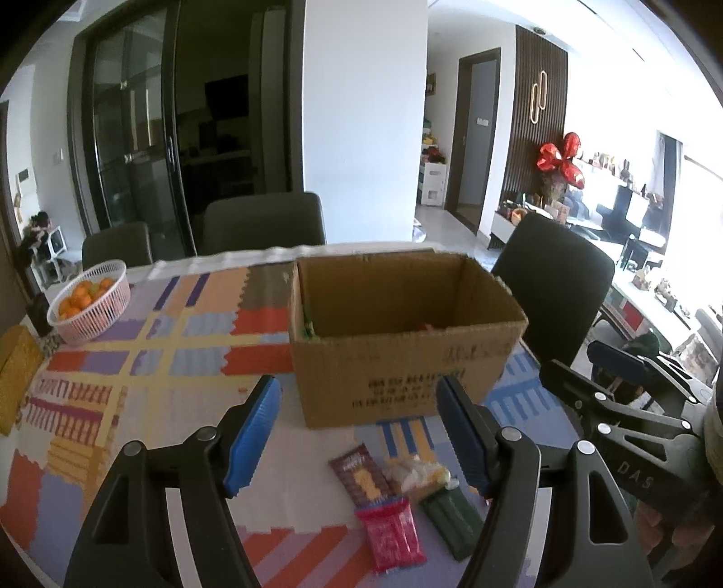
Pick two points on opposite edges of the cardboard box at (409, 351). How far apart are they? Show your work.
True size: about 20.1 cm
Edge pixels: (401, 252), (415, 416)
Size in the image = sqrt((415 - 401)^2 + (416 - 252)^2) = 165 px
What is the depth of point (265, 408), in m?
0.096
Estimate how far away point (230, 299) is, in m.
0.507
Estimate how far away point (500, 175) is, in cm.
210.2
